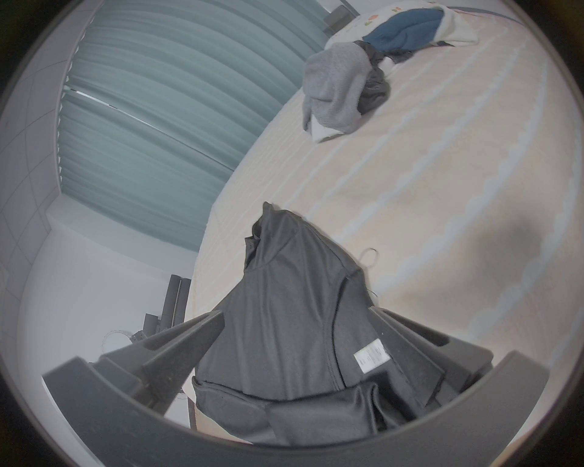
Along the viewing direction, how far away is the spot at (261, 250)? about 32.5 centimetres
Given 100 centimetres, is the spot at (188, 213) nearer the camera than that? no
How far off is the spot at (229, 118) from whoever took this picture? about 113.1 centimetres
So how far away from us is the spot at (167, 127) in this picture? about 103.7 centimetres
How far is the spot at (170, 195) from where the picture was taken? about 158.3 centimetres
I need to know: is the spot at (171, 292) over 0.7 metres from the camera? yes
